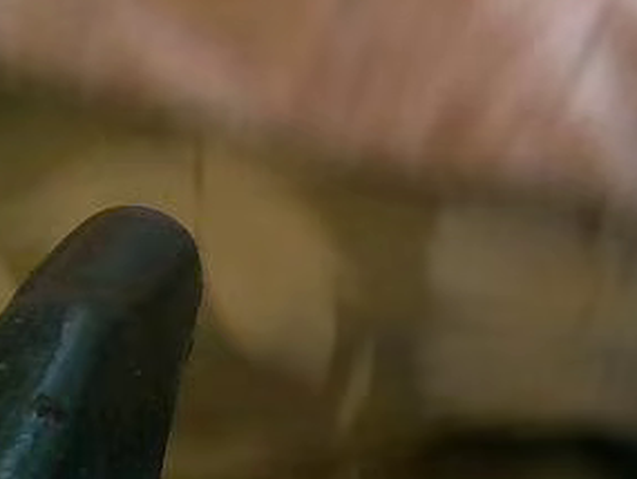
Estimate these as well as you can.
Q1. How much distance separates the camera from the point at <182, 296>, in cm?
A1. 9.6cm

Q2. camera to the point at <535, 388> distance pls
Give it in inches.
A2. 7.7in

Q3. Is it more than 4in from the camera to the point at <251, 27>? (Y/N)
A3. Y

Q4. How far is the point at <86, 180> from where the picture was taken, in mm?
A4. 180mm

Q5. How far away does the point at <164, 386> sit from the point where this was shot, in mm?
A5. 89mm

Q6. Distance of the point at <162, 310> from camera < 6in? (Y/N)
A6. Y

